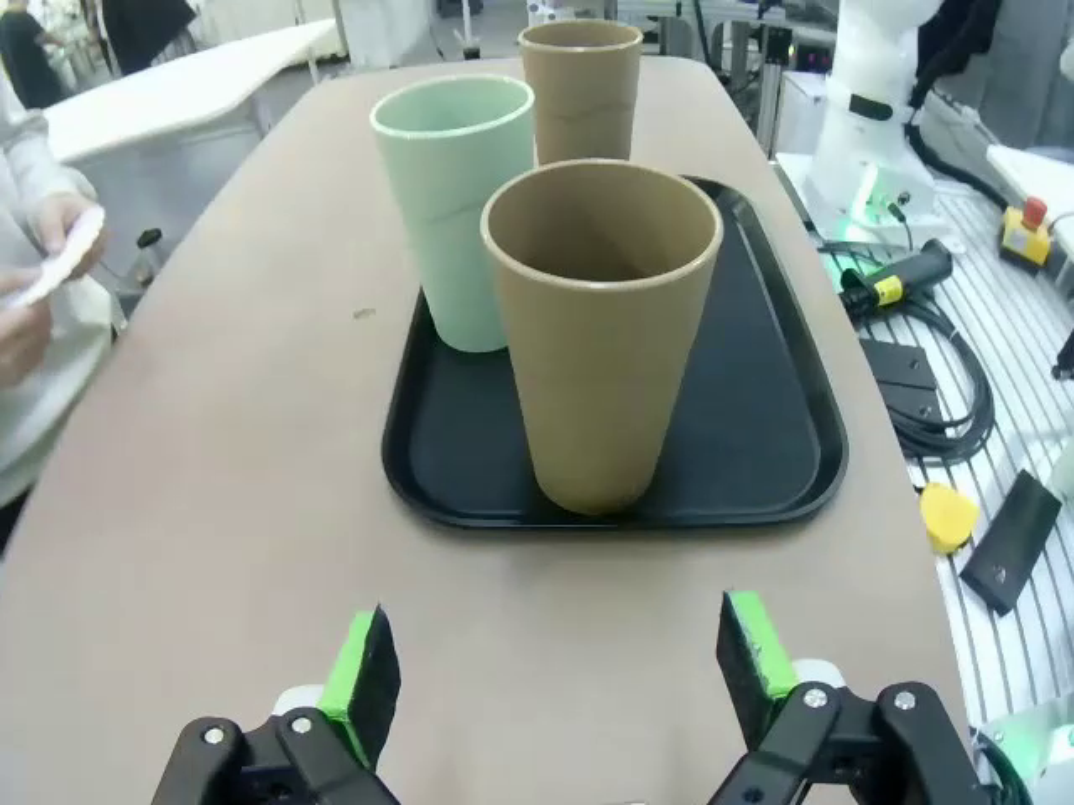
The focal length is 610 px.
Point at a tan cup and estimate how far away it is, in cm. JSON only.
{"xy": [601, 247], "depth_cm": 26.1}
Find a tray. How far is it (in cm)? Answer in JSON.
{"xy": [755, 448], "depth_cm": 32.9}
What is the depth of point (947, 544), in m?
0.41
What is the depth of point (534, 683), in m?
0.26
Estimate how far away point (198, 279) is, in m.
0.48
